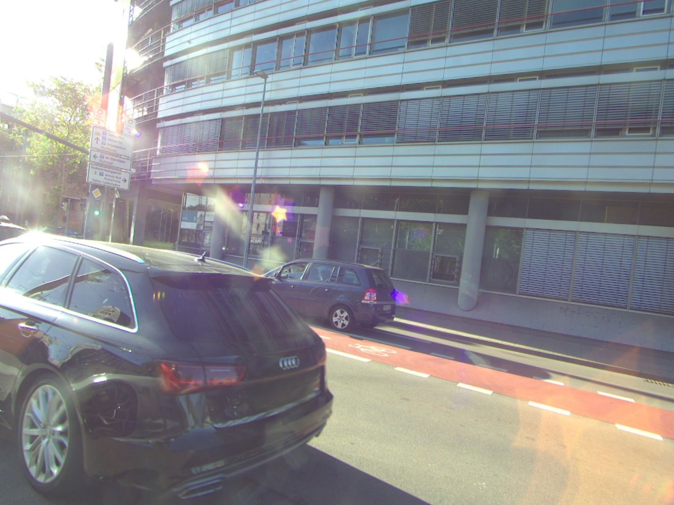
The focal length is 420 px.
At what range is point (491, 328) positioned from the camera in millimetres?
13480

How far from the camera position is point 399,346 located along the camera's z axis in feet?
29.5

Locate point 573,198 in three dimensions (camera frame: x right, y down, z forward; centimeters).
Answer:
(755, -168, 1366)

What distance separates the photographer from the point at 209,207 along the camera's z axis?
75.1 ft

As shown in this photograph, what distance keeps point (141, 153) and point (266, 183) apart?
1317 centimetres

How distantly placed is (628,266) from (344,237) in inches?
383

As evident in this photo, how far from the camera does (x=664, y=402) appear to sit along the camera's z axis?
24.0ft

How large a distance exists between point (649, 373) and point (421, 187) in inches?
329

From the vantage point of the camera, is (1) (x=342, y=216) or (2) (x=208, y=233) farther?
(2) (x=208, y=233)

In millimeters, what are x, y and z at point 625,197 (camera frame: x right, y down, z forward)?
(8569, -1566, 12771)

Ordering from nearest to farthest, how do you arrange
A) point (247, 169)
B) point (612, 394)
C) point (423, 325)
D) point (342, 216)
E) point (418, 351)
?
point (612, 394), point (418, 351), point (423, 325), point (342, 216), point (247, 169)

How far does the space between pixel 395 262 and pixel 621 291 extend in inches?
283

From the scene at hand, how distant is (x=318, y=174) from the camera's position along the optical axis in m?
16.6

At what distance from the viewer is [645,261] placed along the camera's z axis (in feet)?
41.5

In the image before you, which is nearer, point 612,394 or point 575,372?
point 612,394

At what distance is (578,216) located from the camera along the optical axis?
533 inches

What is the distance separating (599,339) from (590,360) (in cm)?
262

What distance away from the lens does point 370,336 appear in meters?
9.97

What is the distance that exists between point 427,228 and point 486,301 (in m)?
3.47

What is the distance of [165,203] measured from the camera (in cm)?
2870

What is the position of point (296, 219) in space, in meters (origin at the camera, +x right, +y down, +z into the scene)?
(-1.87, -1.43, 18.89)

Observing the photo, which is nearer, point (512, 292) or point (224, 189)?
point (512, 292)

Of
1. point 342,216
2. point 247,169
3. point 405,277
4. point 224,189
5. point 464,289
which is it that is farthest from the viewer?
point 224,189
